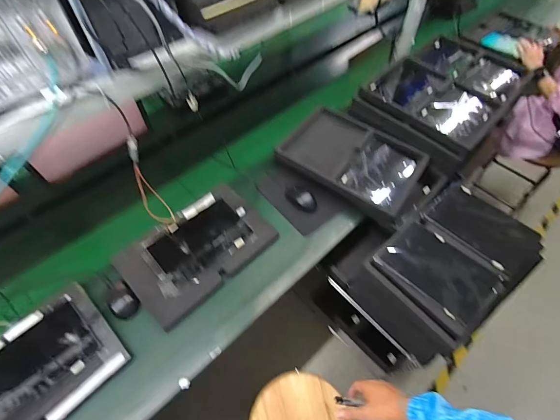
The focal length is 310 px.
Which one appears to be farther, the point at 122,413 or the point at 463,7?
the point at 463,7

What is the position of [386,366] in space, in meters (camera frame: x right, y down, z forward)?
(0.403, 0.593, 1.167)

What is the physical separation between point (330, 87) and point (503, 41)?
0.755 metres

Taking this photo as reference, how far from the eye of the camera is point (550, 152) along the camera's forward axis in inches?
53.71

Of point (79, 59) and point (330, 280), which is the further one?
point (330, 280)

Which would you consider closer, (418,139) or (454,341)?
(454,341)

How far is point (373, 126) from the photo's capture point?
108.8 cm

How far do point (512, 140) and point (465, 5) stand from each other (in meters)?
0.664

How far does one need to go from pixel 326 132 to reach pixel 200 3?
56.1 centimetres

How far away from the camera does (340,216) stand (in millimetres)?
949

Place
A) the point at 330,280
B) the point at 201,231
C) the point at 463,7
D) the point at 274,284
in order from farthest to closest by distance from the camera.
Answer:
the point at 463,7 → the point at 201,231 → the point at 330,280 → the point at 274,284

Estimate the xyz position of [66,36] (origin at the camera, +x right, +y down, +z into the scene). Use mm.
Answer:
(-340, -277, 514)

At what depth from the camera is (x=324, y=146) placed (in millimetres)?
1031

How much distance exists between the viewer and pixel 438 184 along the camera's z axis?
3.121 ft

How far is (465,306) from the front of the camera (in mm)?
729

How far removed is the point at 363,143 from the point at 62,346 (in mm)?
1141

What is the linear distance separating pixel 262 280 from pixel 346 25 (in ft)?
4.228

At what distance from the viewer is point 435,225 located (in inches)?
33.17

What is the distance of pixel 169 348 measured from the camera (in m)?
0.743

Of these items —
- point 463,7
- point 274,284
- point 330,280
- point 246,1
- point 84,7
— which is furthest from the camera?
point 463,7

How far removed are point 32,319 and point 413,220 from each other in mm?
987

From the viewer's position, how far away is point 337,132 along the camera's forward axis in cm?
106.1

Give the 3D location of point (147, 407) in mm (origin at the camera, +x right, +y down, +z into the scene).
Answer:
(-290, 433, 686)
